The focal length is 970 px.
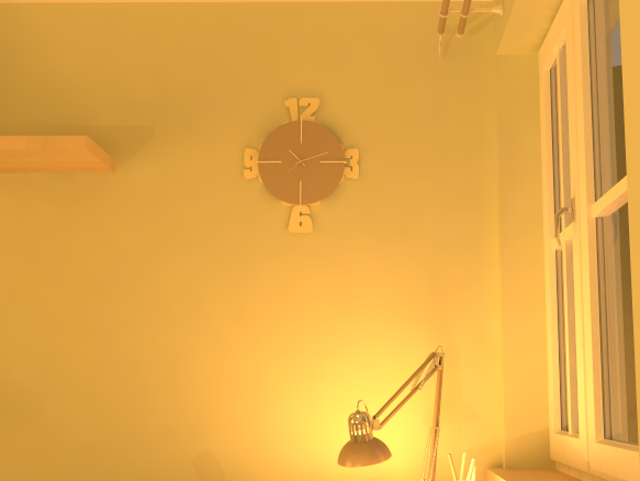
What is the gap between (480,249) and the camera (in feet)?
9.77

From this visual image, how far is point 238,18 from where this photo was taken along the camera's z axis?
3.14m

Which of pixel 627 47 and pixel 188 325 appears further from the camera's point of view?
pixel 188 325

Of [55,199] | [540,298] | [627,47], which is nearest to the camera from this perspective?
[627,47]

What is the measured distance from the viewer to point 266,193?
304cm

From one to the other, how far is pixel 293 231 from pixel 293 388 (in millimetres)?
479

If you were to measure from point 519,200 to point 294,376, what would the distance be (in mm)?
866

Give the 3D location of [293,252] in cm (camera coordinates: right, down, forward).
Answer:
(-8, 4, 301)

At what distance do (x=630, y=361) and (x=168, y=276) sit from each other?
1515 mm

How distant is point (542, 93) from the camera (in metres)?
2.90

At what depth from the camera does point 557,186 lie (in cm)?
282

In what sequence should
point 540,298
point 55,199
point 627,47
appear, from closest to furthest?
point 627,47, point 540,298, point 55,199

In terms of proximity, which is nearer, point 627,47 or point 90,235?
point 627,47

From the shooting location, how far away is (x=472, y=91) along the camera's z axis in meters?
3.06

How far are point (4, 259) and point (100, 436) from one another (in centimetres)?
62

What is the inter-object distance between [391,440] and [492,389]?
13.4 inches

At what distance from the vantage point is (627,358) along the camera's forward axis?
203 centimetres

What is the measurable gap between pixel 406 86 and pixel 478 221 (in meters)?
0.49

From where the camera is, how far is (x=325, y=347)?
296 centimetres

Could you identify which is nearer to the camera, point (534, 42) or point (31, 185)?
point (534, 42)

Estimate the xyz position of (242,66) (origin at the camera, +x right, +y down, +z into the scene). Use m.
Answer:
(-0.25, -0.56, 3.11)

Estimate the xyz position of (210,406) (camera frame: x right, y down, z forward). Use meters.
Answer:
(-0.33, 0.50, 2.95)

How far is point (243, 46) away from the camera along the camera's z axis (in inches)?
123
